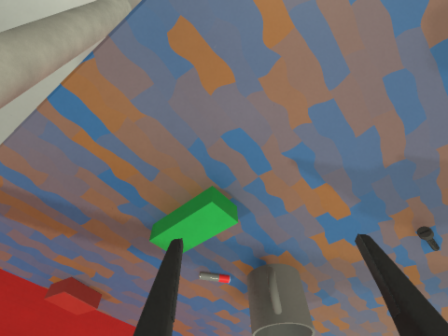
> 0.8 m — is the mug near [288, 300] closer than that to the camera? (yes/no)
yes
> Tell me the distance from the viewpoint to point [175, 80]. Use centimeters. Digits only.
20.3
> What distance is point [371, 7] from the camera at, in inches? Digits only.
7.0
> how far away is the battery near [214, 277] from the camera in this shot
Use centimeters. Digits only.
36.8
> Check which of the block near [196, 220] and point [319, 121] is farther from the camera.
block near [196, 220]
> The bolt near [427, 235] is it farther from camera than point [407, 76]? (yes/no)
yes
